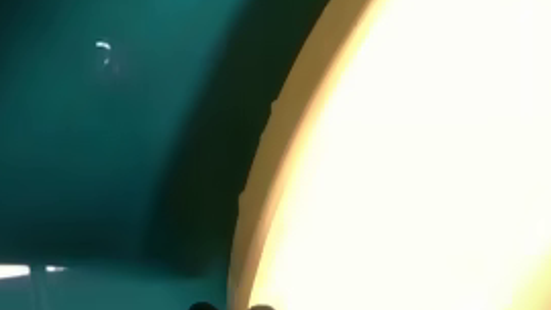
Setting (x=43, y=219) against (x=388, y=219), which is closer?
(x=43, y=219)

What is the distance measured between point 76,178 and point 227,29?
0.097ft

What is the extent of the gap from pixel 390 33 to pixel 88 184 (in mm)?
49

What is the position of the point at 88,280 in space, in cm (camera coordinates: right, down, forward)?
(-2.8, 1.9, 10.0)

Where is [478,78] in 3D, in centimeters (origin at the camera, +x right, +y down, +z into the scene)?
(3.2, -1.2, 10.8)

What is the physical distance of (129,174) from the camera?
0.095 meters

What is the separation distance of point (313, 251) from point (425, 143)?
0.99 inches

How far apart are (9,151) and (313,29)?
0.149 ft

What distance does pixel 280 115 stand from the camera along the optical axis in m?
0.099

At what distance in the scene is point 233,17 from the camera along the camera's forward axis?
9.0 cm

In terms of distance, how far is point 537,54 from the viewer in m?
0.111

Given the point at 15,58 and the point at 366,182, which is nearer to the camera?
the point at 15,58

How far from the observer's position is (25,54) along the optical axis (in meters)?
0.081

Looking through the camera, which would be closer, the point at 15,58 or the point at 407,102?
the point at 15,58

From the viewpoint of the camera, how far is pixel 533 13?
10.7 cm

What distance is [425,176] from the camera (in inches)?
4.42

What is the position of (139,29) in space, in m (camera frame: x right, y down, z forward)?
(-0.018, -0.017, 0.085)

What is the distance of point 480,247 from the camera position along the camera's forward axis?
4.87 inches

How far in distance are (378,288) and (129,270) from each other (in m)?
0.043

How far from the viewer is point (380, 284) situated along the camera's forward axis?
11.7 cm

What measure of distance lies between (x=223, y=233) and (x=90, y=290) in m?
0.022
